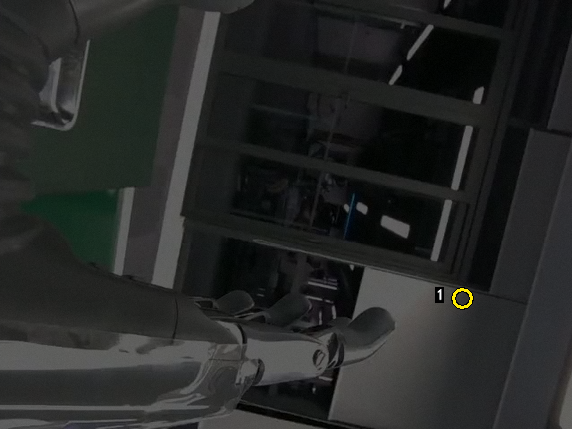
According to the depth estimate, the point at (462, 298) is 2.65 m from the camera.
